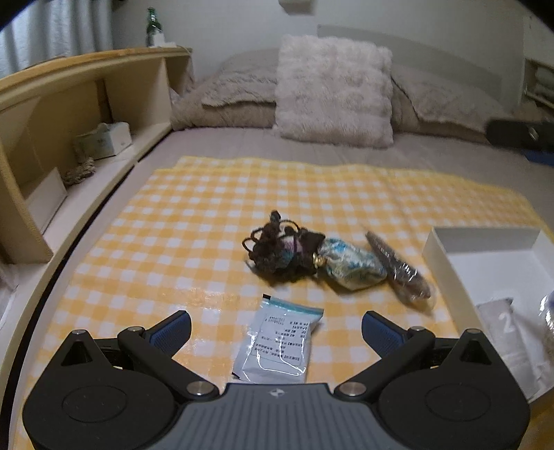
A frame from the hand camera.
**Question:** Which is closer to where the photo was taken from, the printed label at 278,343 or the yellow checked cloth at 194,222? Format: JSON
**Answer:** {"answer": "printed label"}

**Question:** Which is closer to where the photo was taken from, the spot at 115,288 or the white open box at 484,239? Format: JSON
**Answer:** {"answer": "spot at 115,288"}

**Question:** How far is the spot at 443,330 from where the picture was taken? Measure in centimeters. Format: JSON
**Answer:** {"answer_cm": 25.0}

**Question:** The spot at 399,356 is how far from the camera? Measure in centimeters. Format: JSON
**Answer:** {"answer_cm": 7.5}

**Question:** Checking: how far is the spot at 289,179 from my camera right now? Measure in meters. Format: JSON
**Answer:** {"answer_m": 0.507}

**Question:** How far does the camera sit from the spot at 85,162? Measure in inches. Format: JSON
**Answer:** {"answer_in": 18.3}

